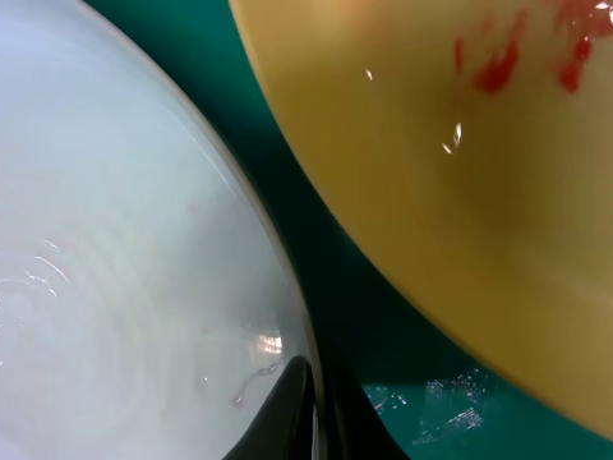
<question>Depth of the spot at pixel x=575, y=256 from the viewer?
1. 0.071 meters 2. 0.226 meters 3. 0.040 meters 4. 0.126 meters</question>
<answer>1. 0.071 meters</answer>
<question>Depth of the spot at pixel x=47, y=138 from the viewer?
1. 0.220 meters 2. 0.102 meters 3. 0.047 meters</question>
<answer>2. 0.102 meters</answer>
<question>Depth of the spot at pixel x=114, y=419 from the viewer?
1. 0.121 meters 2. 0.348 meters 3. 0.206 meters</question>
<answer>1. 0.121 meters</answer>
